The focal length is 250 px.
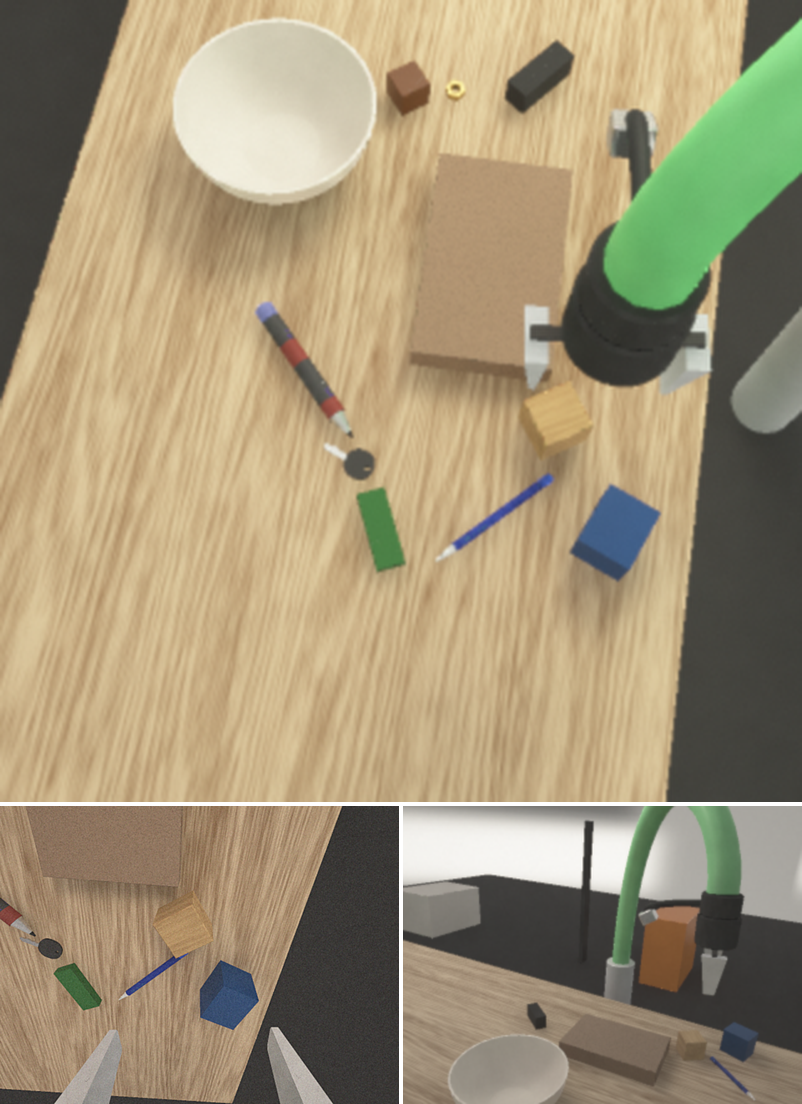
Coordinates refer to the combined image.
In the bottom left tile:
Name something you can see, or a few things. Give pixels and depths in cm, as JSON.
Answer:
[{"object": "block", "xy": [228, 995], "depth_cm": 27.8}, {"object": "cube", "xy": [184, 925], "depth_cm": 24.0}, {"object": "pen", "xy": [152, 975], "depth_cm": 31.7}, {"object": "key", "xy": [46, 947], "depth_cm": 30.0}]

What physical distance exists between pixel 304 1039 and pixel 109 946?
128.9cm

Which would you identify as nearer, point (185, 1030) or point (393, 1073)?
point (185, 1030)

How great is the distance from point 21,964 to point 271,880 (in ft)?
1.037

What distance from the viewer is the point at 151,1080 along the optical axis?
0.454 m

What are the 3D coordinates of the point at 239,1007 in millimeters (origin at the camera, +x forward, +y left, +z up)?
(287, -45, -60)

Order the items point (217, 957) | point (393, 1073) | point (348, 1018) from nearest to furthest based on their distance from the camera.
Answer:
point (217, 957) < point (348, 1018) < point (393, 1073)

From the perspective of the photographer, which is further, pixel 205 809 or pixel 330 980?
pixel 330 980

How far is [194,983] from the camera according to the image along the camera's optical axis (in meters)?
0.334

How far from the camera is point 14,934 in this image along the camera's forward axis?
294 mm

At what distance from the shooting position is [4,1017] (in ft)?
1.203

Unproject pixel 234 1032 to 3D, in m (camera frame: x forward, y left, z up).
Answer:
(0.386, -0.053, -0.120)

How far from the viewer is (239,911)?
28.0cm

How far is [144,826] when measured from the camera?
0.205 meters

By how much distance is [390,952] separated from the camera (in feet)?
3.375

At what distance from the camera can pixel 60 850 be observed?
215 mm

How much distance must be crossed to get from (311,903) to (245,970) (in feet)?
2.354

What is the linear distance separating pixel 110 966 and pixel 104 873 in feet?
0.430
